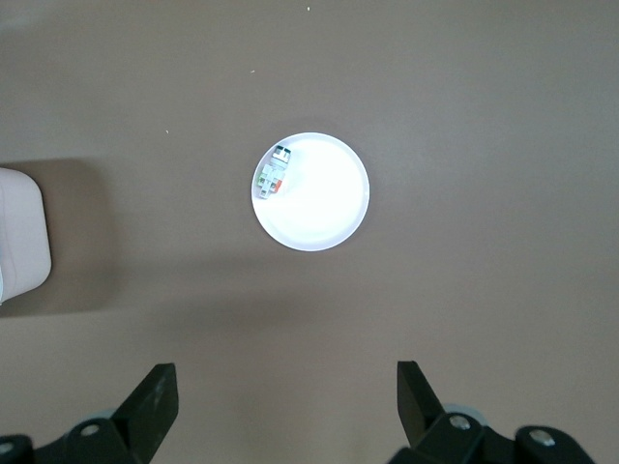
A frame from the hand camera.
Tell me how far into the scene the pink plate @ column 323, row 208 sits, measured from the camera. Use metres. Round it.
Close to 0.60 m.
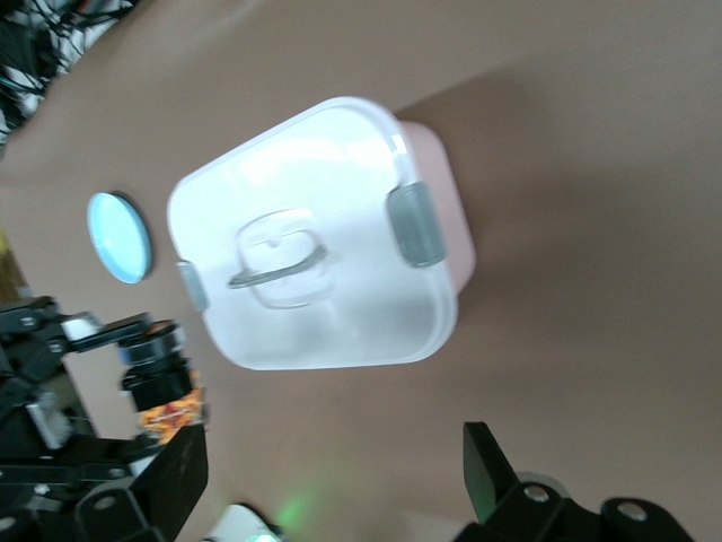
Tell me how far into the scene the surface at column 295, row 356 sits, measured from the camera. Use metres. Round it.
Close to 0.47 m.
